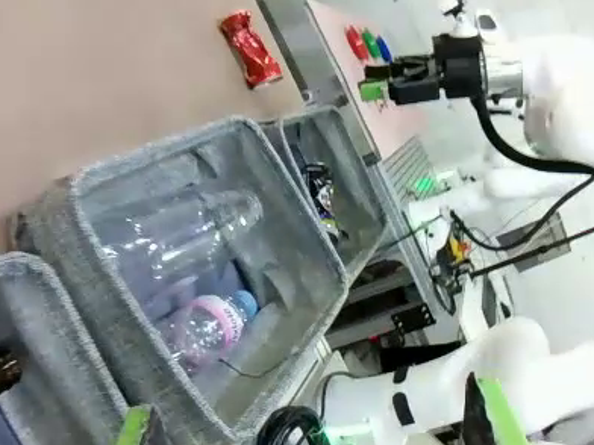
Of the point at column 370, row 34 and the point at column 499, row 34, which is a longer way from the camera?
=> The point at column 370, row 34.
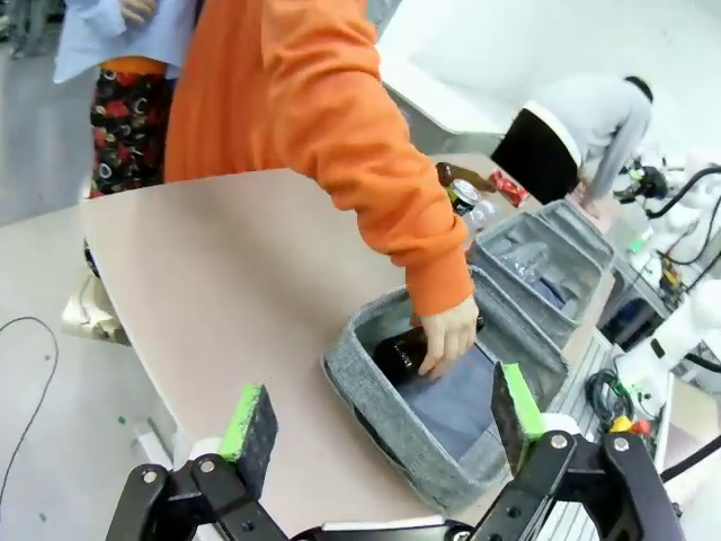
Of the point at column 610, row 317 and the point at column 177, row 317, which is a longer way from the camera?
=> The point at column 610, row 317.
